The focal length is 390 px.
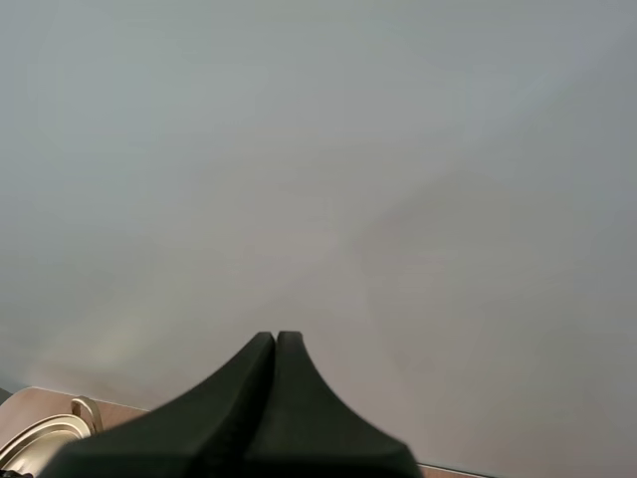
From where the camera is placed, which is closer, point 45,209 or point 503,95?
point 503,95

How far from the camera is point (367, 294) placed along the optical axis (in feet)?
0.989

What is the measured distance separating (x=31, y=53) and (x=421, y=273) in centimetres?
31.8

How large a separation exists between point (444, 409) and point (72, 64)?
40.8cm

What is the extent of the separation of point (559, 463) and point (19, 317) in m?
0.657

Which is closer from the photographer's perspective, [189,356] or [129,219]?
[129,219]

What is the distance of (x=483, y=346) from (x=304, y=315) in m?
0.147

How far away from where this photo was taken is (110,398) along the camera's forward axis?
0.599m

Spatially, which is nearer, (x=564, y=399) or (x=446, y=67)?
(x=446, y=67)

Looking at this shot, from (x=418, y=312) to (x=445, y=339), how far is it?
0.111 feet

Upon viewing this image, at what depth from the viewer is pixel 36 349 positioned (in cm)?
56.6

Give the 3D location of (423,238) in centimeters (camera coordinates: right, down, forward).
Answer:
(6.9, -0.3, 25.9)

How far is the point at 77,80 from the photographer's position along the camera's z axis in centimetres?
27.3

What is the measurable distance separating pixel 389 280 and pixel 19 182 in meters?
0.351

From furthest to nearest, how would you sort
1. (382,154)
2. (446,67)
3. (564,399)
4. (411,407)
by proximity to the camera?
(411,407) → (564,399) → (382,154) → (446,67)

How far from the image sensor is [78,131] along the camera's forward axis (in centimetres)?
30.0

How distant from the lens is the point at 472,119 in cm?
20.9

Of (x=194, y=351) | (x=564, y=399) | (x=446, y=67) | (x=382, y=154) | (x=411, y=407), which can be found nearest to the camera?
(x=446, y=67)

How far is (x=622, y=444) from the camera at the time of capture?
0.308 metres

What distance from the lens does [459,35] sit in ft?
0.620

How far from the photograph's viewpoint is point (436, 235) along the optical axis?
254 millimetres

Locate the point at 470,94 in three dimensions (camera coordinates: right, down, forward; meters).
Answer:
(0.079, -0.079, 0.203)

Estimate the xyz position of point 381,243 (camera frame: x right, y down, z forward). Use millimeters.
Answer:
(42, 0, 271)
